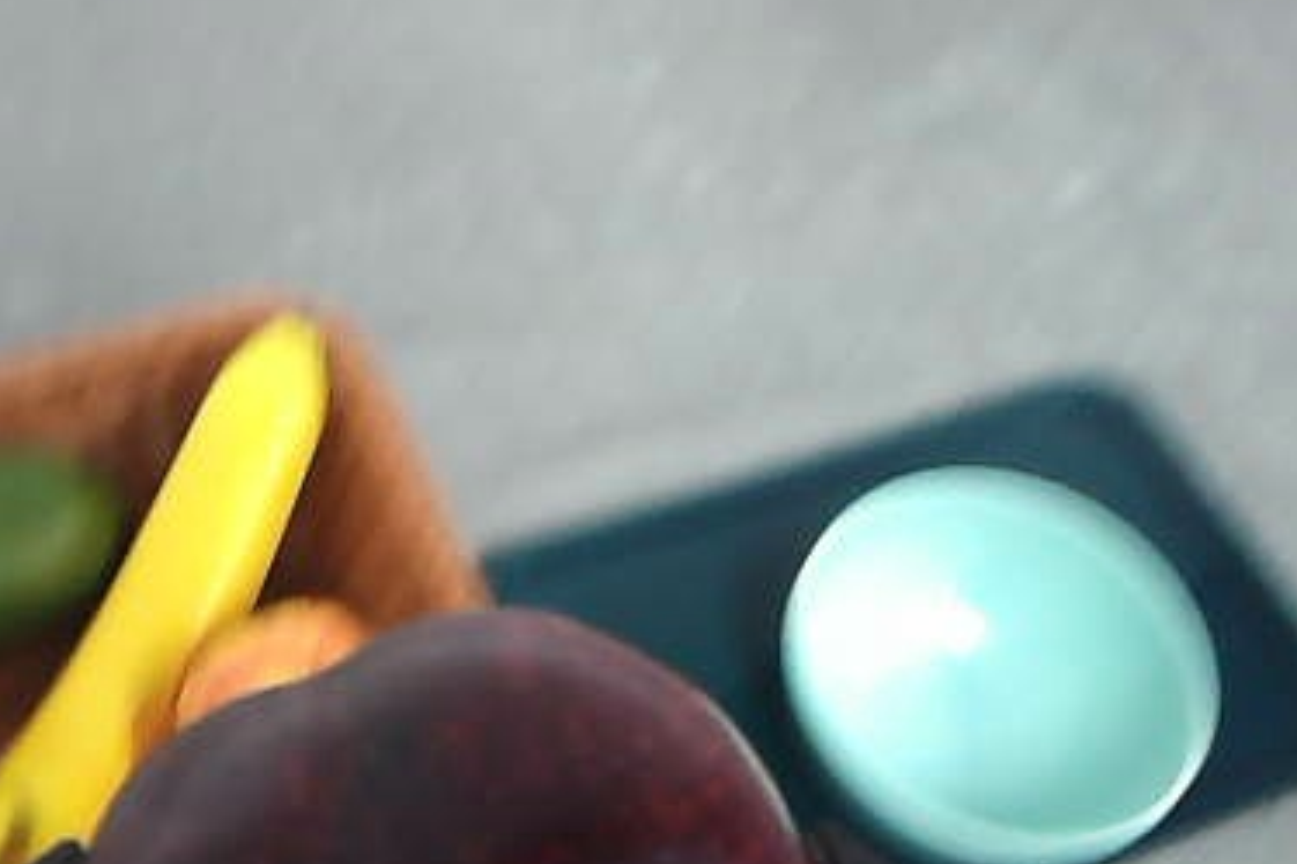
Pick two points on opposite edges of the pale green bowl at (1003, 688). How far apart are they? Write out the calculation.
Real size: about 12.4 cm
Opposite edges: (785, 671), (1215, 671)
Size in pixels = 1215 - 785 = 430 px
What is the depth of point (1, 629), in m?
0.46
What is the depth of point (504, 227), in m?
0.61
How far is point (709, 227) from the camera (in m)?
0.62
